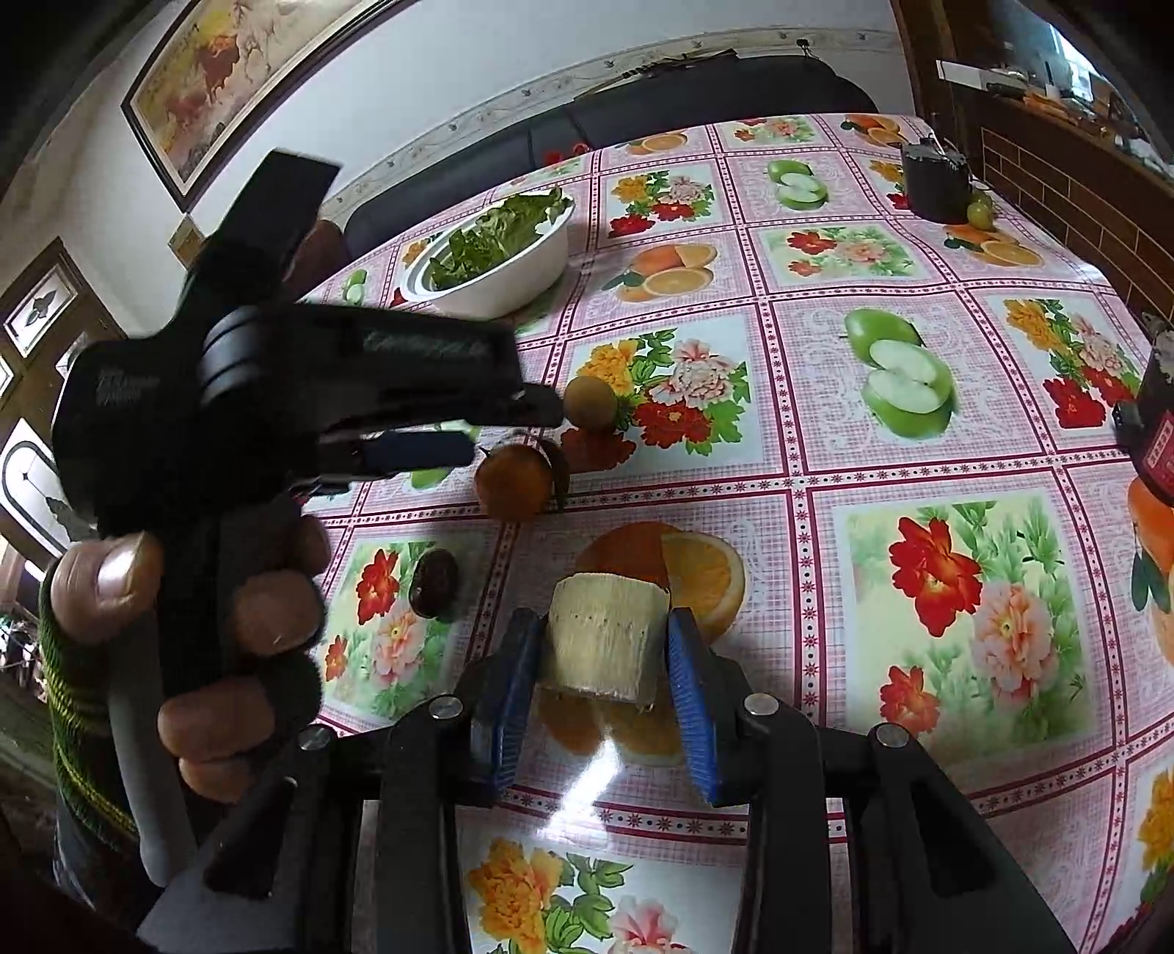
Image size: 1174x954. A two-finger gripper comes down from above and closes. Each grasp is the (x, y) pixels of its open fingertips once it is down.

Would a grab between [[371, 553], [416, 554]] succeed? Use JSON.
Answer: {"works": false, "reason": "misses"}

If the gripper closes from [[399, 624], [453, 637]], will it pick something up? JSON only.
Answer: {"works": false, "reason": "slips"}

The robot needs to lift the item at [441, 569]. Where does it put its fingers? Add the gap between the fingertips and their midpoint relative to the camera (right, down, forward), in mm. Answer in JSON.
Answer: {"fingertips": [[430, 637], [452, 541]], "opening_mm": 47, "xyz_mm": [-70, 36, 189]}

